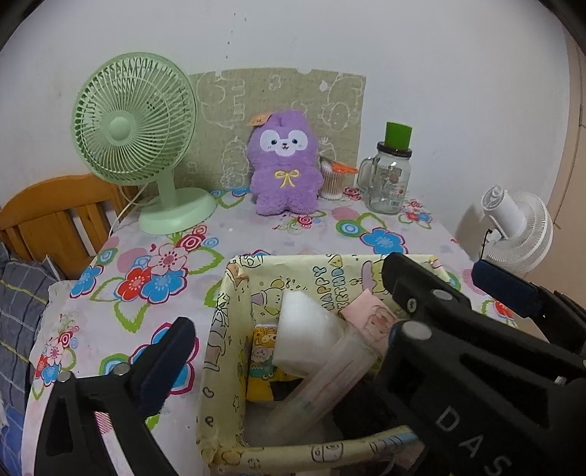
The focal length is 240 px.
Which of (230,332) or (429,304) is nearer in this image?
(429,304)

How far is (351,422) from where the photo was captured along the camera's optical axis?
0.13 meters

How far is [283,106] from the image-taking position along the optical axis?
1.502 ft

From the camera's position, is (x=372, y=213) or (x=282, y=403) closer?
(x=282, y=403)

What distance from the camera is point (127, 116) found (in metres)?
0.23

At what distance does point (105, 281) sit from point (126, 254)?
66 millimetres

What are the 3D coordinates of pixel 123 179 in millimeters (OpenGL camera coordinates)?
(-267, 98, -299)

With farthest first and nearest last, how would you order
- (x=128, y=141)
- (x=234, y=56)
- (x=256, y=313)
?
(x=234, y=56) → (x=128, y=141) → (x=256, y=313)

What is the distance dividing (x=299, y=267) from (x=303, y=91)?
1.385 feet

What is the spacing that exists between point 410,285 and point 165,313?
10.78 inches

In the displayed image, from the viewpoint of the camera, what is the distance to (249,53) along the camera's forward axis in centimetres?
37.9

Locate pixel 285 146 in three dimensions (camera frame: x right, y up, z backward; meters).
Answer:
(-0.014, 0.171, -0.418)

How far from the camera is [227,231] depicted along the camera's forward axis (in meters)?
0.40

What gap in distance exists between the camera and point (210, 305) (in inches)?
10.52

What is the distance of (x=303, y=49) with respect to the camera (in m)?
0.38

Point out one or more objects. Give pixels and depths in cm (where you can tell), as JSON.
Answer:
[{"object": "cotton swab tub", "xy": [333, 181], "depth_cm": 48.4}, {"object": "glass mug jar", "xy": [388, 179]}, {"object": "white soft block", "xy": [308, 325], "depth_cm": 17.5}, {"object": "wooden headboard", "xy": [57, 218]}, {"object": "green desk fan", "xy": [138, 133], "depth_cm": 25.2}, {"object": "yellow cartoon-print box", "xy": [226, 341], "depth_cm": 14.0}]

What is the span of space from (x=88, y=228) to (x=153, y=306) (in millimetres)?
519

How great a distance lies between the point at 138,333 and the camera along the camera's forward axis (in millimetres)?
222
